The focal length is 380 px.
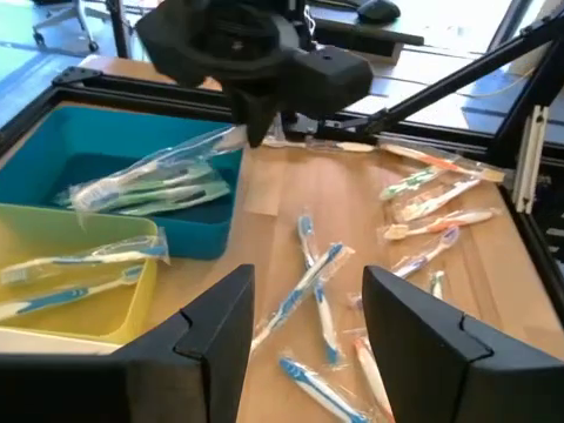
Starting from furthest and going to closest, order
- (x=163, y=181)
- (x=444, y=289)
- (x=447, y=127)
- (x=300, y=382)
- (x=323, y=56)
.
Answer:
(x=447, y=127), (x=163, y=181), (x=444, y=289), (x=300, y=382), (x=323, y=56)

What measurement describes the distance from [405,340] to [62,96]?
0.690 m

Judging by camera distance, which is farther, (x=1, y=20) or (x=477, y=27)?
(x=477, y=27)

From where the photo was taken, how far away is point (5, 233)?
1.248ft

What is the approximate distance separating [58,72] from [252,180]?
2.402 metres

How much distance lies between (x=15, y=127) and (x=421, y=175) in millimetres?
593

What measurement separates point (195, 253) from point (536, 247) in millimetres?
436

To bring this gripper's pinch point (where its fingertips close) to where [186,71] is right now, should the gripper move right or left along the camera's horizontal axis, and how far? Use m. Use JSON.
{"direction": "left", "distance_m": 0.066}

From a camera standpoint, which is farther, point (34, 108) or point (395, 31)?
point (395, 31)

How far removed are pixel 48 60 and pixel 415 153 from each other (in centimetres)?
267.0

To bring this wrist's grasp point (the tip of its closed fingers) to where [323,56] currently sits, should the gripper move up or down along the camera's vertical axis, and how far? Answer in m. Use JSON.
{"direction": "up", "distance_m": 0.121}

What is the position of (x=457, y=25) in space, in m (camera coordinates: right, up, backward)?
(1.426, 1.514, -3.116)

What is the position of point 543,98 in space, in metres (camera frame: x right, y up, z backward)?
(0.371, 0.161, -0.545)

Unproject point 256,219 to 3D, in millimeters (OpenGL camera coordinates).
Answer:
(-32, -10, -480)

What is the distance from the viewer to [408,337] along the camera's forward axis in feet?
0.253

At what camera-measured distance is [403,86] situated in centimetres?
273.2

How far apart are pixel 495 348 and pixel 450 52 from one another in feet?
12.269

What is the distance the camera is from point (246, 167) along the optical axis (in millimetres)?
549

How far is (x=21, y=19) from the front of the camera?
9.241 ft

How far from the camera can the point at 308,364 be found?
35.2 cm

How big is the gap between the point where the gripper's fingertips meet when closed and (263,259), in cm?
32.8

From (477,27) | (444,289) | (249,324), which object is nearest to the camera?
(249,324)

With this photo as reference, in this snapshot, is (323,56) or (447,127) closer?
(323,56)

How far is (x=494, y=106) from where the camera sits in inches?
107.92

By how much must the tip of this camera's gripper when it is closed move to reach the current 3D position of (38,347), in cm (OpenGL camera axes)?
(-18.3, -7.8, -15.7)

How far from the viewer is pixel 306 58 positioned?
0.806 ft

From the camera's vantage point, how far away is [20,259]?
1.280ft
